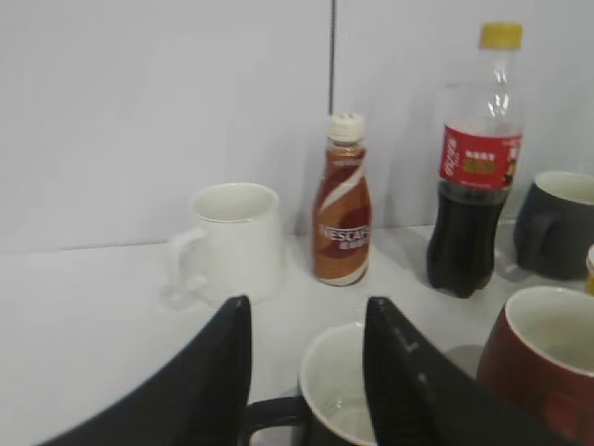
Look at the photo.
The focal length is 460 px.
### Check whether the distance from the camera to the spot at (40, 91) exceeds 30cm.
yes

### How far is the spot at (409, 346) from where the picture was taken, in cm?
It's 9.1cm away.

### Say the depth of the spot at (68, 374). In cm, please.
34.3cm from the camera.

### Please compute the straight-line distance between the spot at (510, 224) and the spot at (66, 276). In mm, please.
Around 484mm, point to point.

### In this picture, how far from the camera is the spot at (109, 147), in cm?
It's roughly 45.0cm from the lens.

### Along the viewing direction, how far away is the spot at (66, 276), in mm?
Looks like 451mm.

